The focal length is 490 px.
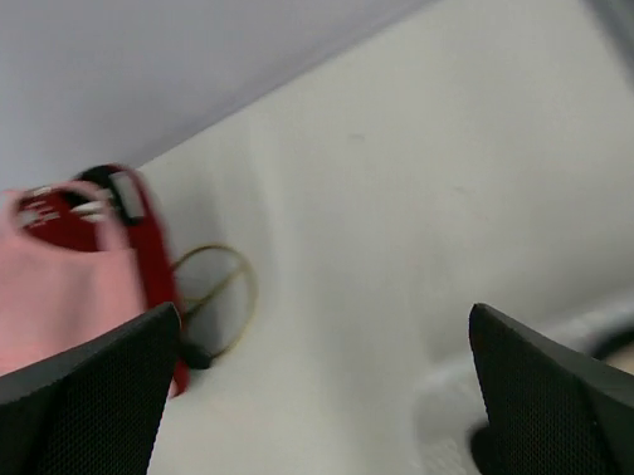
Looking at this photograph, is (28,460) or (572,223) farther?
(572,223)

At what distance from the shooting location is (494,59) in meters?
0.52

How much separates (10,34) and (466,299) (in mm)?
518

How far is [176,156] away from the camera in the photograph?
0.70 metres

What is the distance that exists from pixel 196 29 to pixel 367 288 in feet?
1.10

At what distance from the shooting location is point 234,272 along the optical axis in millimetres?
596

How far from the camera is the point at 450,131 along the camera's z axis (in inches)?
20.47

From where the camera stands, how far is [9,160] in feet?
2.14

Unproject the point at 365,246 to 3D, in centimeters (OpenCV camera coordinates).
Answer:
(5.2, 1.0, 52.6)

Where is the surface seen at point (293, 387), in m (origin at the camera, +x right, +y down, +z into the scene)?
(-0.024, 0.159, 0.516)

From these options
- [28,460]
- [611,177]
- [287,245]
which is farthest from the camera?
[287,245]

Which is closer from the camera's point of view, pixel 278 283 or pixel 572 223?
pixel 572 223

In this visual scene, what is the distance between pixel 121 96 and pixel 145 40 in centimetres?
9.0

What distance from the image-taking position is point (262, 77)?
0.63 m

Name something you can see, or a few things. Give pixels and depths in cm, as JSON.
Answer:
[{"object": "red cap", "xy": [142, 245], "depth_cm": 41.3}, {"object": "pink cap", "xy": [23, 302], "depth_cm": 36.8}]

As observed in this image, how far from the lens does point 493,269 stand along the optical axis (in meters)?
0.46

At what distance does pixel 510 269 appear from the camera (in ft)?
1.48

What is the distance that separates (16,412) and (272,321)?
1.592 feet
